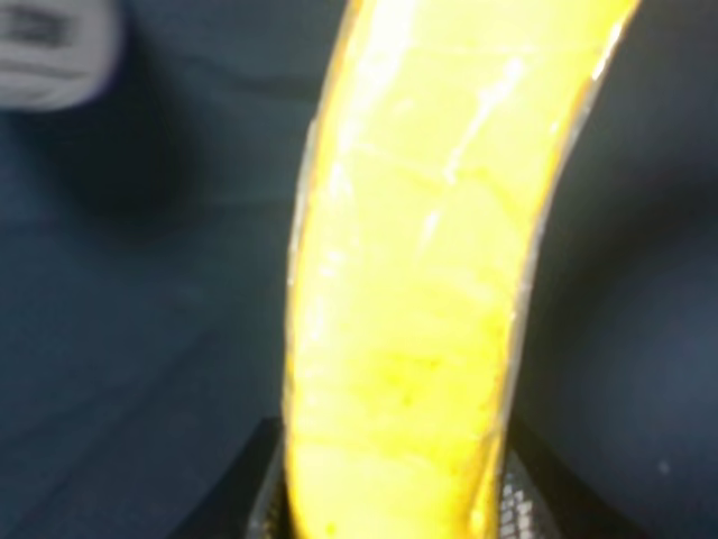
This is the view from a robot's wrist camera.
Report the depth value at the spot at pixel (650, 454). 0.278 m
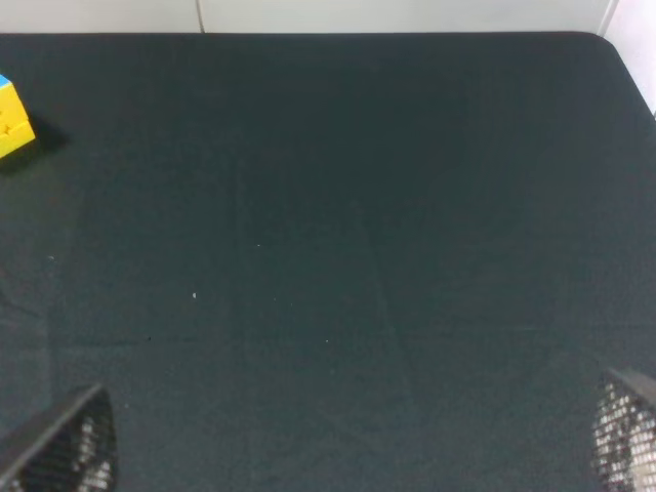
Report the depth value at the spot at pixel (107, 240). 0.455 m
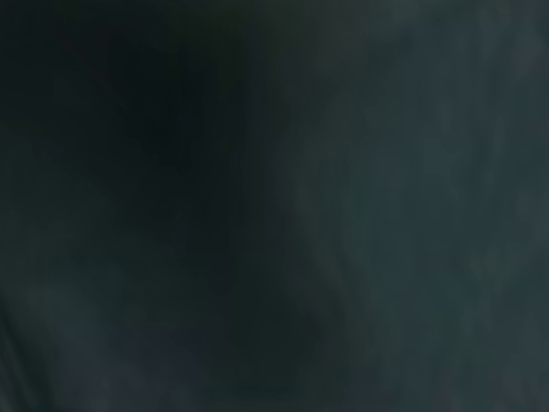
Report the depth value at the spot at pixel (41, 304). 0.377 m
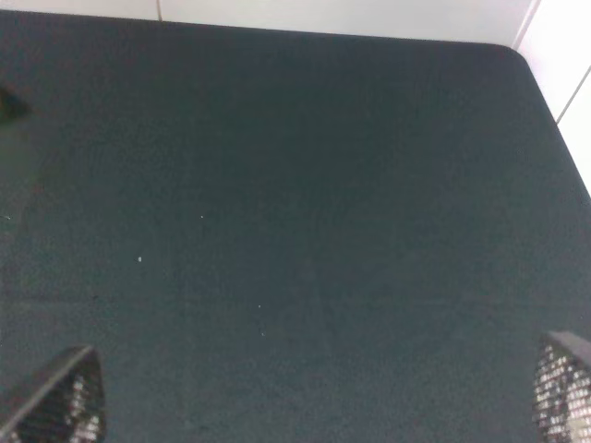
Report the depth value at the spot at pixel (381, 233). 0.466 m
